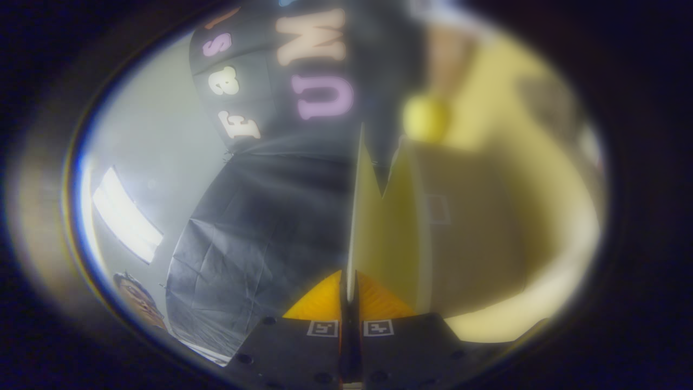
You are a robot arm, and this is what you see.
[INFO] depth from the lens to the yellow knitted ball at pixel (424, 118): 36 cm
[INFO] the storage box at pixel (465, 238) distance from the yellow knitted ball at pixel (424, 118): 36 cm
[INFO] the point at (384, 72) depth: 54 cm
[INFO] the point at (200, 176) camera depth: 105 cm
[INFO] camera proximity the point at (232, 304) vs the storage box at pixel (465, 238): The storage box at pixel (465, 238)
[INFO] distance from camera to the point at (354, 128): 87 cm
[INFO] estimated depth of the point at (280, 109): 79 cm
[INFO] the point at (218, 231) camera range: 78 cm
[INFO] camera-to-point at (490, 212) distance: 15 cm
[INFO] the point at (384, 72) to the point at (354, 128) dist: 39 cm
